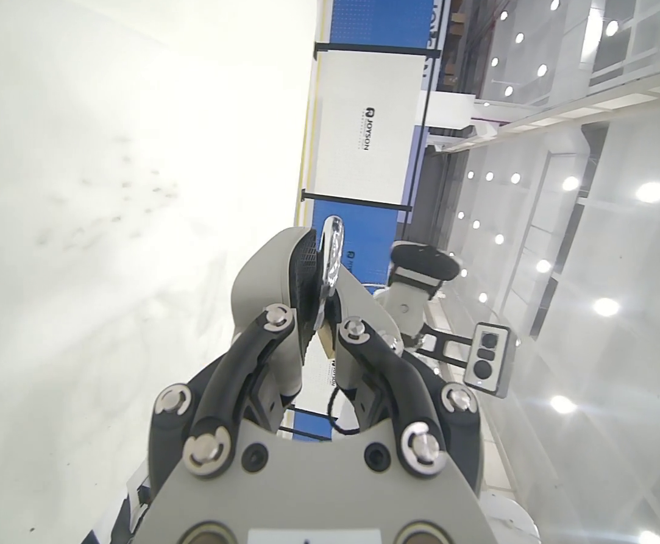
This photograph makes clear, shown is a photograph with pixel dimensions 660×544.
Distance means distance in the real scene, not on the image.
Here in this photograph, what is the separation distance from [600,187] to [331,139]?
8493 millimetres

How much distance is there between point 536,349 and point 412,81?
872.8 cm

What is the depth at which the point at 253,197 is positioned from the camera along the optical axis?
42.5 centimetres

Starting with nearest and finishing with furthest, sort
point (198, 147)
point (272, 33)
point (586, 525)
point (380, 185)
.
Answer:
point (198, 147)
point (272, 33)
point (380, 185)
point (586, 525)

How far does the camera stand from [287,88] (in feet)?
1.493

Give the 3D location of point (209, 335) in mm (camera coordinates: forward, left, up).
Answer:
(398, 165, -88)

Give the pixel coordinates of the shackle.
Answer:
[332,254]

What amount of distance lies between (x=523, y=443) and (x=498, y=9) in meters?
14.885

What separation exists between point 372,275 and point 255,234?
9.932 feet

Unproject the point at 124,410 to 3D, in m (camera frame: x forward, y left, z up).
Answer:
(0.259, 0.189, -0.128)

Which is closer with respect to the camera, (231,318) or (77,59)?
(77,59)

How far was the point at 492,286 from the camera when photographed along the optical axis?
9.957 metres

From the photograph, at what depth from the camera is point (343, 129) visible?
2911 millimetres

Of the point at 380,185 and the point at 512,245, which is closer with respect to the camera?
the point at 380,185

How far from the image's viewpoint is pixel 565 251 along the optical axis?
8.131m

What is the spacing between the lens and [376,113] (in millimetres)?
2787

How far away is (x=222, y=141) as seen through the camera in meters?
0.305

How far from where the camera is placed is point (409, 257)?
0.292m
